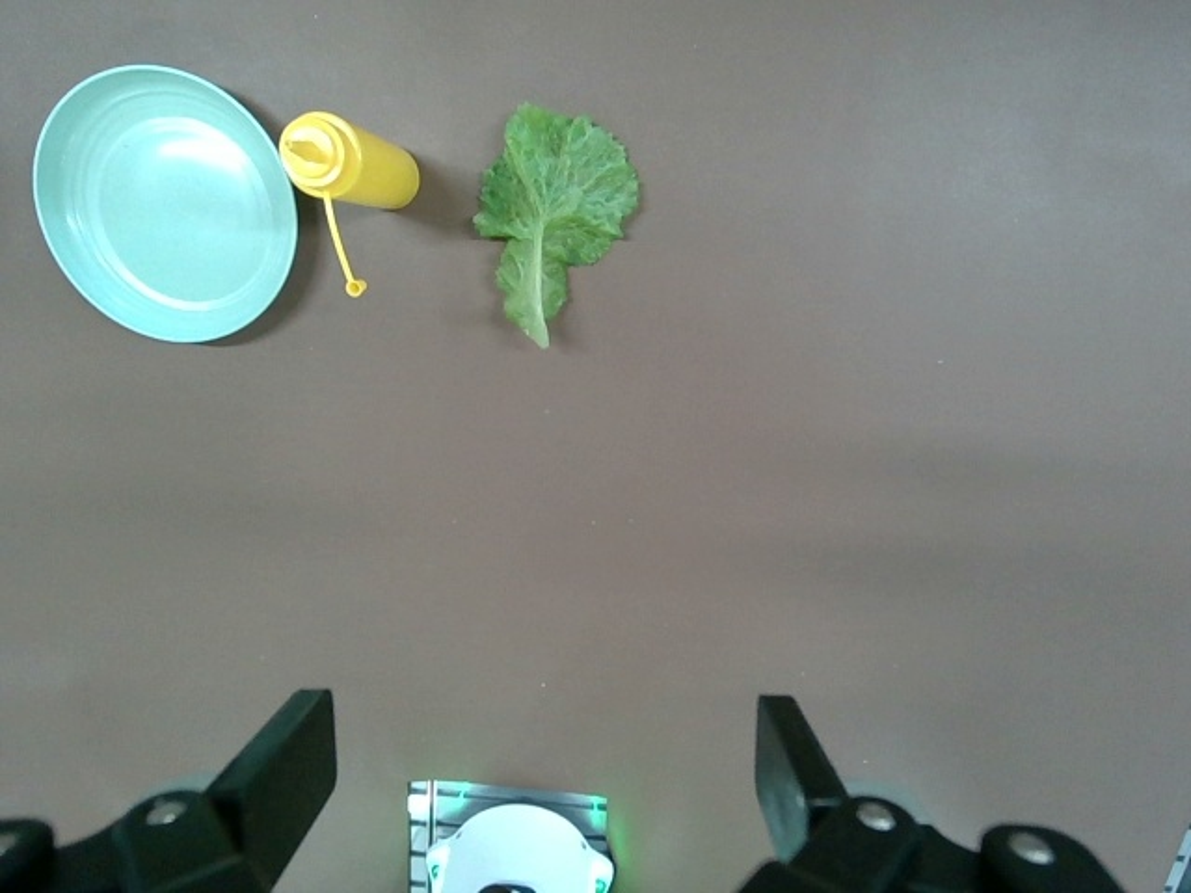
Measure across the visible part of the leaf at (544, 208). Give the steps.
Actual size ≈ 13.5 cm
Endpoints: (497, 278), (600, 127)
Apparent size = √((600 - 497)² + (278 - 127)²) = 183 px
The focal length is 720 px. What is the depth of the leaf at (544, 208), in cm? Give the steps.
Distance from the camera = focal length × actual size / apparent size = 720 × 13.5 / 183 = 53.1 cm
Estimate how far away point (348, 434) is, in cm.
61.4
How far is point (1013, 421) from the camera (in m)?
0.596
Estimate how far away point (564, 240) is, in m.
0.556
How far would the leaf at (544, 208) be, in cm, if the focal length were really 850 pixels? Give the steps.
Distance from the camera = focal length × actual size / apparent size = 850 × 13.5 / 183 = 62.7 cm
